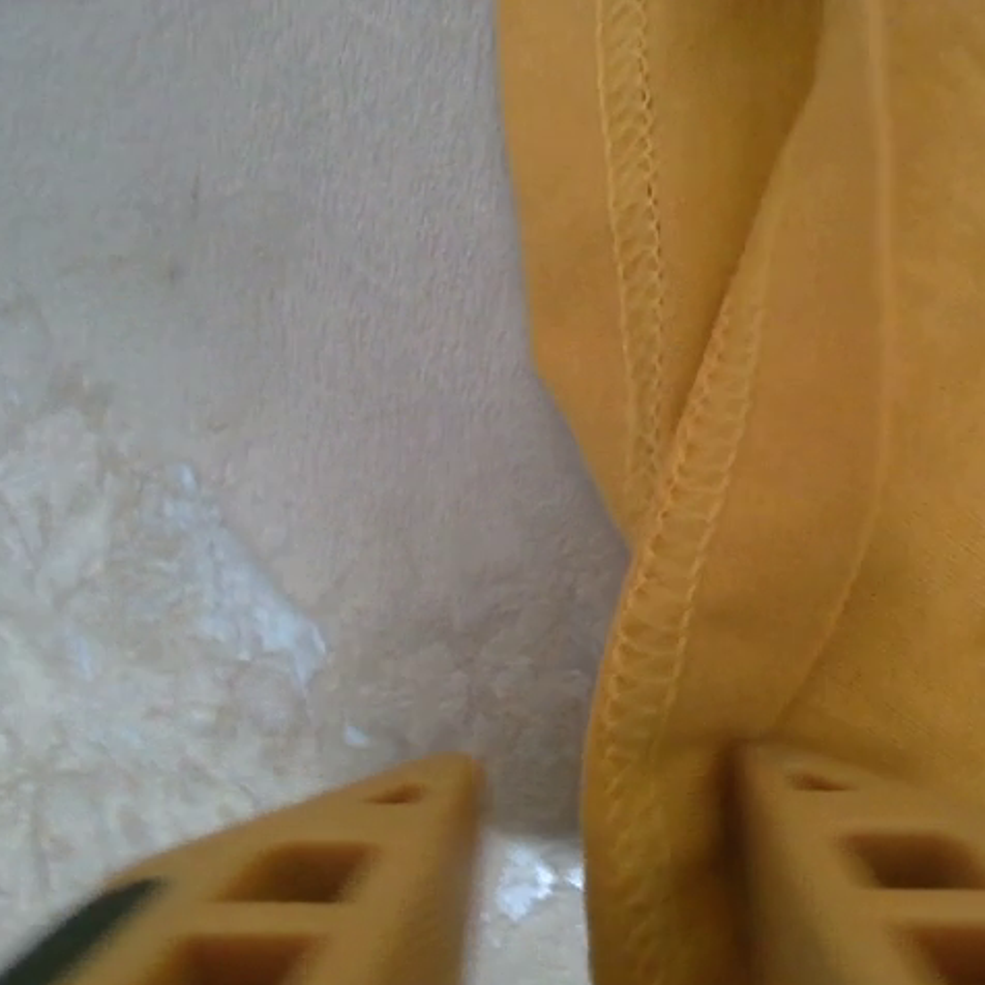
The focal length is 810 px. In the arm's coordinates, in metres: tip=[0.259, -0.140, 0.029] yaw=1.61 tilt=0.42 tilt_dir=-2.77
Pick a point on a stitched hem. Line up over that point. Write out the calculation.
Stitched hem: at (667, 619)
Going straight down, the gripper lands at: (602, 783)
Error right in the image: about 0.008 m
Error up in the image: about 0.022 m
Image right, in the arm's axes = (cos(yaw), sin(yaw)) = (cos(1.61), sin(1.61)) = (-0.039, 0.999)
Image up, in the arm's axes = (-sin(yaw), cos(yaw)) = (-0.999, -0.039)
Move = error right * image right + error up * image up = 0.008 * (-0.039, 0.999) + 0.022 * (-0.999, -0.039) = (-0.022, 0.007) m
New position = tip + move = (0.259, -0.140) + (-0.022, 0.007) = (0.237, -0.133) m
Length of the move = sqrt((-0.022)^2 + 0.007^2) = 0.023 m
Lined up before moving (within 0.02 m)? 0.023 >= 0.02, so no
